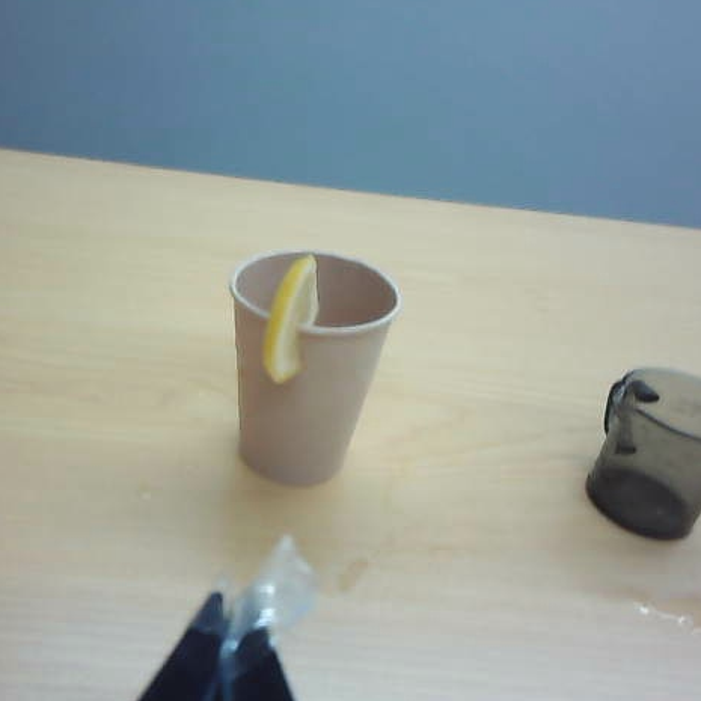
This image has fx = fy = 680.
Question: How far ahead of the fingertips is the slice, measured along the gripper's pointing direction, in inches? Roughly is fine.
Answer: 6 inches

